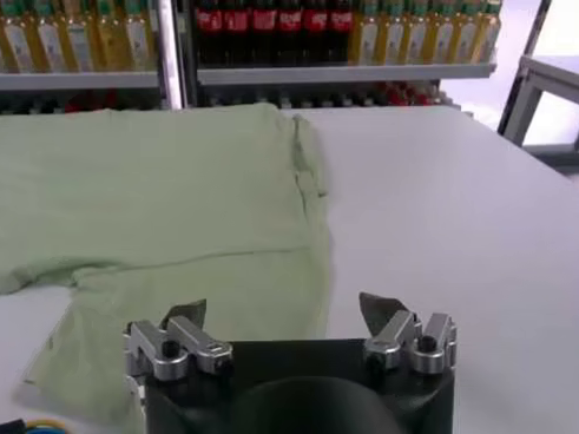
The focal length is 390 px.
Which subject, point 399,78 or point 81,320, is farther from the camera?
point 399,78

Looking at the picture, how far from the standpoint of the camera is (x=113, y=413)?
211mm

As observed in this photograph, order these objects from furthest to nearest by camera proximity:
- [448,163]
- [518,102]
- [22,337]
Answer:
1. [518,102]
2. [448,163]
3. [22,337]

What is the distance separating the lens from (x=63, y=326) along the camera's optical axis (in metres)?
0.256

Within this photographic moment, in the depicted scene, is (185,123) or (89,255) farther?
(185,123)

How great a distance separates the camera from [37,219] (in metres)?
0.352

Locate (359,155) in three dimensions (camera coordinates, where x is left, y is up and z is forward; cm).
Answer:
(-8.6, 7.7, 49.0)

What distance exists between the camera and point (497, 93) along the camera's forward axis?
1806mm

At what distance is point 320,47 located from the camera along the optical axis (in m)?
1.095

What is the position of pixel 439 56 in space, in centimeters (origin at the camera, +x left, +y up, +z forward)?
(-43.5, 46.8, 115.2)

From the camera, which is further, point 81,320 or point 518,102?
point 518,102

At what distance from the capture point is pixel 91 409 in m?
0.212

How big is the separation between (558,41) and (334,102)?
1265mm

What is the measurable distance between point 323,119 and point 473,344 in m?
0.400

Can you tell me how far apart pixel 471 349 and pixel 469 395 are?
0.035m

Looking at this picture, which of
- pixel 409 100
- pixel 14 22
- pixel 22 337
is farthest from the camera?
pixel 409 100

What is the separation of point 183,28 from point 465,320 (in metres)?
0.920

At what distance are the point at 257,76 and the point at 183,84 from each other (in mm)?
215

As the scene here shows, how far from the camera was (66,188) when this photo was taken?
0.398 metres

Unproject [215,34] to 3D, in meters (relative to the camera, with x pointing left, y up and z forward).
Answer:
(0.197, 0.481, 1.028)

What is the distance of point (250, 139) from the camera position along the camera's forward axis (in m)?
0.509

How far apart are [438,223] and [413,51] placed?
920 mm

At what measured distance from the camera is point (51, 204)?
373 millimetres
